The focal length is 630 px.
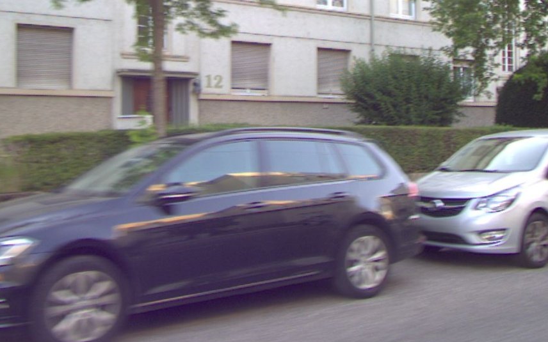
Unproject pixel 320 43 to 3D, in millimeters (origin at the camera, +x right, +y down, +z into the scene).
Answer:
(1634, -4399, 22534)

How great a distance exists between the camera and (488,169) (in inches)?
292

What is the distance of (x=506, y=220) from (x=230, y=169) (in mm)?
3241

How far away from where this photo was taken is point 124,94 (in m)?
18.3

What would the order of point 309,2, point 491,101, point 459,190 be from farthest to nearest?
1. point 491,101
2. point 309,2
3. point 459,190

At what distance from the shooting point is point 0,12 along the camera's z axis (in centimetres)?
1579

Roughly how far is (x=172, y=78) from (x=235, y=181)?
14434mm

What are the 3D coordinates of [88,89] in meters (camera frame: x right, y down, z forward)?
(-5.26, -2.22, 17.27)

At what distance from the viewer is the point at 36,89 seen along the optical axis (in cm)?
1649

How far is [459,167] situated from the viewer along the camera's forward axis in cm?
759

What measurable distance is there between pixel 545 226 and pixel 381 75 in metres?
11.2

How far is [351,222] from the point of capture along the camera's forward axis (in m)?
5.71

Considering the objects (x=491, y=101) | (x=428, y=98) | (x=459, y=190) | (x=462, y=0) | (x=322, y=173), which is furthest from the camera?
(x=491, y=101)

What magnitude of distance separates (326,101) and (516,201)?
15797mm

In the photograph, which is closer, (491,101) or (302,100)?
(302,100)

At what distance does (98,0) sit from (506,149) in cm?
1283

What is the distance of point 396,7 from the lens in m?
24.7

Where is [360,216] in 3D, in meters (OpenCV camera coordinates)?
(0.79, 0.39, 6.04)

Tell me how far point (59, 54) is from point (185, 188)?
14.1 m

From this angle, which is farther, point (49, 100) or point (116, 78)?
point (116, 78)

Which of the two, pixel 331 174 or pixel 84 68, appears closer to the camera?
pixel 331 174

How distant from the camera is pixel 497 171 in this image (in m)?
7.29

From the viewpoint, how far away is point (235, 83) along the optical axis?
20.6 m
